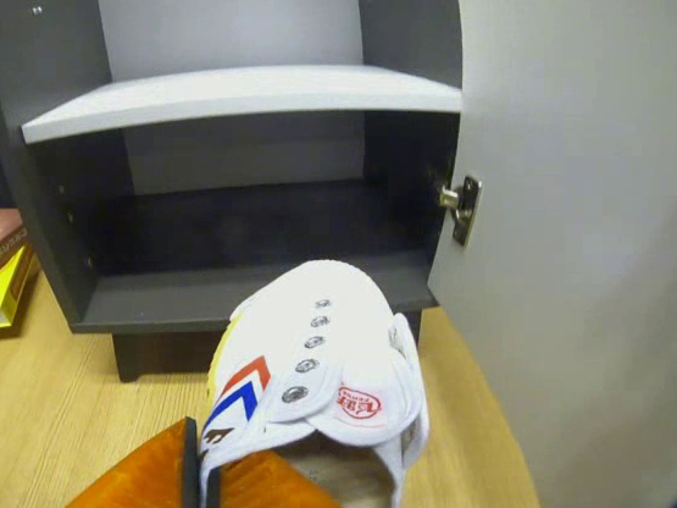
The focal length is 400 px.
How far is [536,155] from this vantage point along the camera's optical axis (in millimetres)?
208

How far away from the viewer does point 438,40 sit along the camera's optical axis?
0.976ft

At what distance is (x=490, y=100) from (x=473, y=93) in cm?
2.1

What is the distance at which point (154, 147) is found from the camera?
450 mm

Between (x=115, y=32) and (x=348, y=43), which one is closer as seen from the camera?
(x=115, y=32)

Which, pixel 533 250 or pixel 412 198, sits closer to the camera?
pixel 533 250

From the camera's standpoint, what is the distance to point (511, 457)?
31.3cm

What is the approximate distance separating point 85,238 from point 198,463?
0.897 ft

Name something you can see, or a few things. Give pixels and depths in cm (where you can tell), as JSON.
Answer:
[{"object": "white shoe", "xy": [321, 360]}, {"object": "shoe cabinet", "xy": [34, 49], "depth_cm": 19.2}]

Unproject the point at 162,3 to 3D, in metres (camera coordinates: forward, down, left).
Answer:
(0.353, -0.348, 0.174)

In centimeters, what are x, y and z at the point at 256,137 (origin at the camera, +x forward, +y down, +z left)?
(48.9, -17.3, 9.8)

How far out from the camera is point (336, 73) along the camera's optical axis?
0.350m

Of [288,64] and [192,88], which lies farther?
[288,64]

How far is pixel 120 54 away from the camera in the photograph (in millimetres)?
372

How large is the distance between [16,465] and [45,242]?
0.245 metres

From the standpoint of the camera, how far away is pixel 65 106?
235 mm

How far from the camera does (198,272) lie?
1.129ft

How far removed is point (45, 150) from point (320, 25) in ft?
1.234
